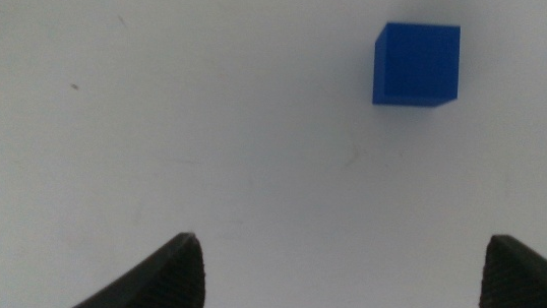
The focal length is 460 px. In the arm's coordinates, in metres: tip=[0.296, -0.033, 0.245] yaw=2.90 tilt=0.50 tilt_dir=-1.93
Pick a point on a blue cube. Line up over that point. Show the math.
Blue cube: at (417, 64)
Going straight down, the gripper lands at: (309, 233)
Offset right in the picture ≈ 0.068 m
Offset up in the picture ≈ 0.110 m
Picture right, in the arm's axes = (cos(yaw), sin(yaw)) = (cos(2.90), sin(2.90)) = (-0.971, 0.239)
Picture up, in the arm's axes = (-sin(yaw), cos(yaw)) = (-0.239, -0.971)
Move = offset right × picture right + offset up × picture up = 0.068 × (-0.971, 0.239) + 0.110 × (-0.239, -0.971) = (-0.092, -0.091) m
Target = tip + move = (0.296, -0.033) + (-0.092, -0.091) = (0.204, -0.124) m
Distance to move = √((-0.092)² + (-0.091)²) = 0.129 m
Lined up before moving (within 0.02 m)? 0.129 ≥ 0.02, so no
